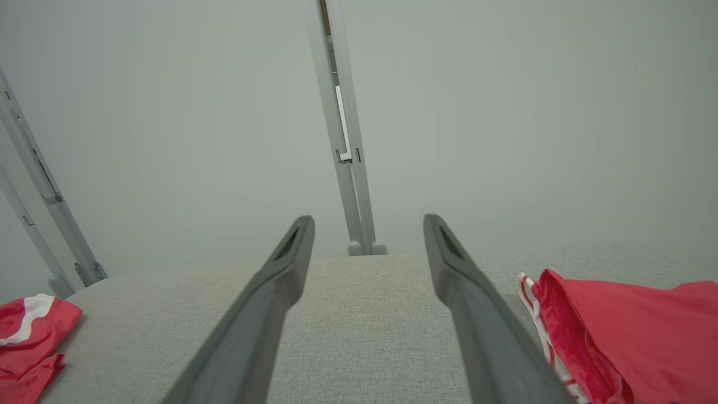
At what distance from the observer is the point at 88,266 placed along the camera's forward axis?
0.985 meters

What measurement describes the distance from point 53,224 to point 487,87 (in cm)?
136.8

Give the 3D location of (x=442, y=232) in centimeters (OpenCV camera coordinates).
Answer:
(3.0, 1.1, 9.7)

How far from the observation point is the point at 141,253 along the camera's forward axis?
953 millimetres

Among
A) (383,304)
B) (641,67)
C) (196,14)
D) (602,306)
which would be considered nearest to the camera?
(602,306)

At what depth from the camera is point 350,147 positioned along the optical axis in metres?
0.695

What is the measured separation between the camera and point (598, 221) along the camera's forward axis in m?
0.653

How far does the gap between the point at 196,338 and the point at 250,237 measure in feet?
1.772

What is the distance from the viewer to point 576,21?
0.526 metres

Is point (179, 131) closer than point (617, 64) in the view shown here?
No

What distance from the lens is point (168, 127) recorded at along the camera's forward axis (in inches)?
30.12

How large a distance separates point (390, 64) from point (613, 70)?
0.459m

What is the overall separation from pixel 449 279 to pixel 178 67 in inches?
34.32

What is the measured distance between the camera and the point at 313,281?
1.359ft

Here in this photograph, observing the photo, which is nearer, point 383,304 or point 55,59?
point 383,304

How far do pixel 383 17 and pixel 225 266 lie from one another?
600 mm

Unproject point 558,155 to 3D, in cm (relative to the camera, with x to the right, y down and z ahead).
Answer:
(45.4, -10.3, 61.7)

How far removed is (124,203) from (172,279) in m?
0.597

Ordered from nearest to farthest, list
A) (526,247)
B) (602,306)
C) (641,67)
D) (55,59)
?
(602,306) → (526,247) → (641,67) → (55,59)

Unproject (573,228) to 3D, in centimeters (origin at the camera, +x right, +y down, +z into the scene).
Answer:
(52.8, 6.8, 66.8)

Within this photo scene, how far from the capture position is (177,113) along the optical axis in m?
0.745

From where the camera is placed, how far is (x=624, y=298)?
9.56 inches

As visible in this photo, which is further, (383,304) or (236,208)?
(236,208)
